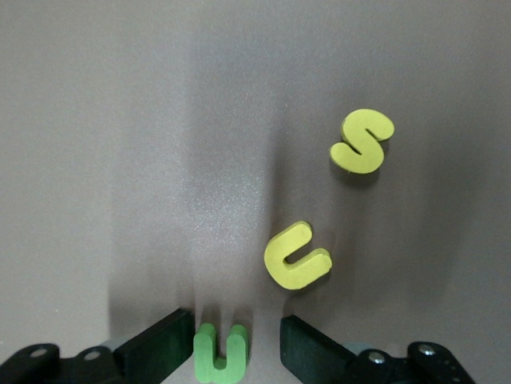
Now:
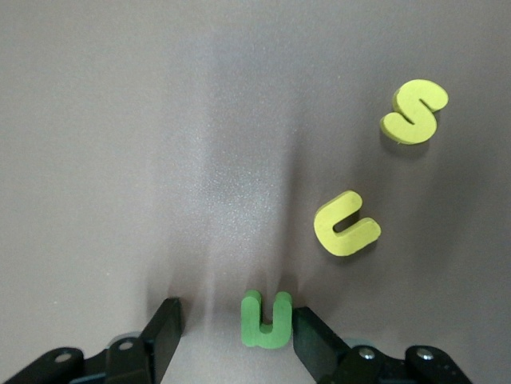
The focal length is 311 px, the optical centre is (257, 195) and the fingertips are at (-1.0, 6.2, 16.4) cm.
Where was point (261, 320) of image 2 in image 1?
[215, 355]
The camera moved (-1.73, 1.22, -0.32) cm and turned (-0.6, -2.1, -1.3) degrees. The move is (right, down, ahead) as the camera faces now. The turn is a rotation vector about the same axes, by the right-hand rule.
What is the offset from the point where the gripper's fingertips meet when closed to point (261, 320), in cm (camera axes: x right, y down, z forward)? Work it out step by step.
Same point in image 1: (215, 355)
Lens distortion: small
Without the rotation = (215, 355) rotated by (0.6, 2.1, 1.3) degrees = (223, 349)
Disparity in x = 223 - 261 = -38 px
Pixels from centre = 223 - 257 = -34 px
Depth = (focal length * move right - pixels from centre * move ahead) / disparity = (311 * (-1.73) - (-34) * (-0.32)) / (-38) = (-538.03 - 10.88) / (-38) = -548.91 / (-38) = 14.4 cm
Right of the camera = (x - centre x) * depth / focal length = (261 - 257) * 14.4 / 311 = 0.2 cm
Down from the camera = (y - centre y) * depth / focal length = (320 - 195) * 14.4 / 311 = 5.8 cm
From the fingertips = (right, down, depth) - fingertips = (0.2, 5.8, 14.4) - (-1.0, 6.2, 16.4) = (1.2, -0.4, -2.0) cm
Would closing now pinch that exact spot? yes
